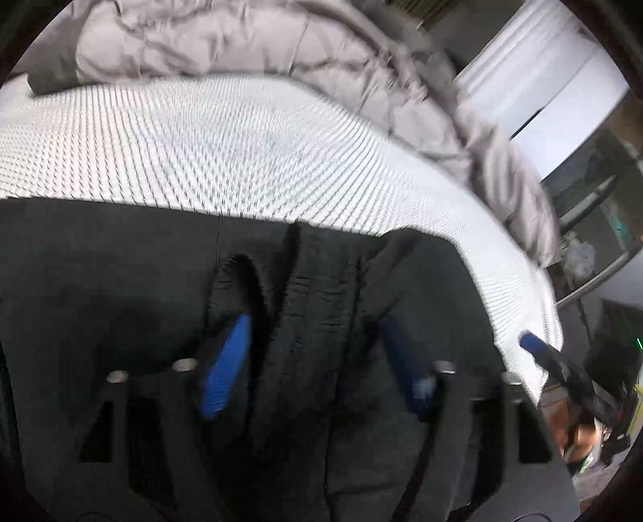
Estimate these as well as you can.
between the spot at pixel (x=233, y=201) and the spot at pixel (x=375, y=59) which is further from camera the spot at pixel (x=375, y=59)
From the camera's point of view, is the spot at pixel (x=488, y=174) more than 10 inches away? yes
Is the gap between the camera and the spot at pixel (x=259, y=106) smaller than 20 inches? yes
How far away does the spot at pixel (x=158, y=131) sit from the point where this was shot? 7.6 inches
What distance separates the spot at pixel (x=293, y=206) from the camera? 9.0 inches
